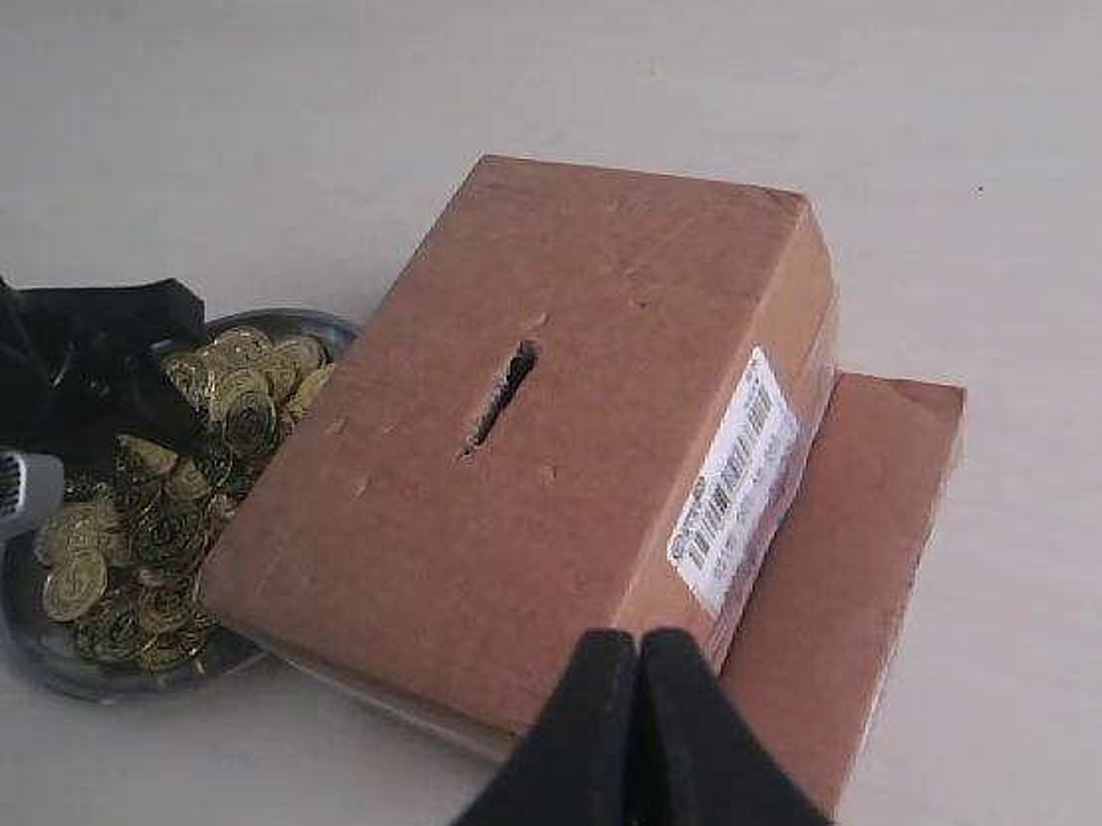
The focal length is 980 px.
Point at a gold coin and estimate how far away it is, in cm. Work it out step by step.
Location: (76, 582)
Edge pixels: (44, 609), (105, 564)
Size in pixels = √((105 - 44)² + (609 - 564)²) = 76 px
True size ≈ 3.2 cm
Depth = focal length × true size / size in pixels = 980 × 3.2 / 76 = 41.3 cm
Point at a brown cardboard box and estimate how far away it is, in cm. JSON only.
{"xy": [513, 463], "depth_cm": 29.0}
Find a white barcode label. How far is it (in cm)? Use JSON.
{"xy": [743, 467], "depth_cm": 30.5}
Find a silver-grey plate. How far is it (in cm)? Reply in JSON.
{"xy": [36, 642], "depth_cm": 42.5}
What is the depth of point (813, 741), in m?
0.327
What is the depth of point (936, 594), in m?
0.347
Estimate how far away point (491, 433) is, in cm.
29.9
